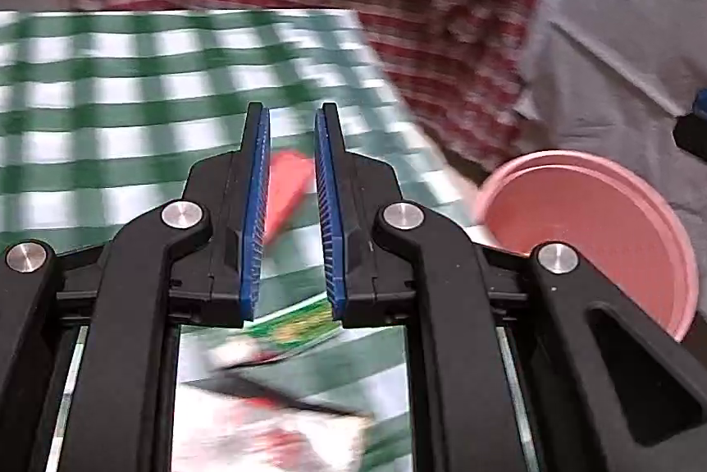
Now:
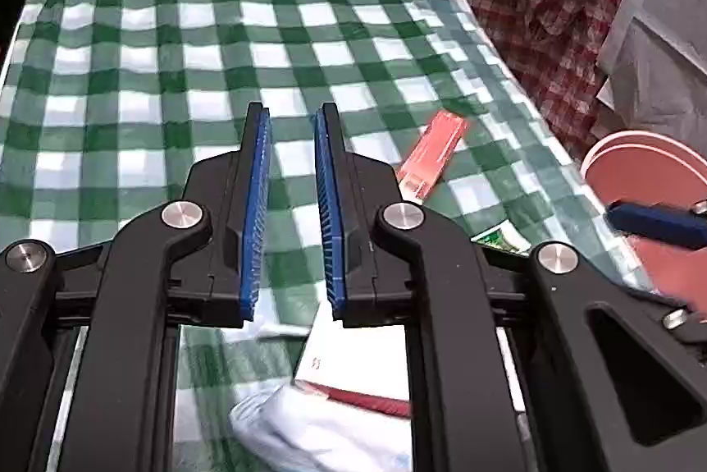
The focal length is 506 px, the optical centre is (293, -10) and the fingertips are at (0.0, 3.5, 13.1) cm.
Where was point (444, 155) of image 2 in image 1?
[289, 202]
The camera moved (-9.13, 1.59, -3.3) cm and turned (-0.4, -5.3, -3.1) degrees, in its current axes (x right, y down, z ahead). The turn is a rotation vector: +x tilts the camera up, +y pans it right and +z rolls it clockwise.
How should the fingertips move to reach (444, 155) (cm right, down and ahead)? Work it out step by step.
In image 1: (289, 202)
Lens distortion: too large to triangulate
Depth ≈ 32.9 cm
Right of the camera ≈ 10.6 cm
Down from the camera ≈ 11.5 cm
From the fingertips = (right, down, depth) − fingertips = (10.6, 11.5, 32.9) − (0.0, 3.5, 13.1) = (10.6, 8.0, 19.8) cm
Between the fingers? no
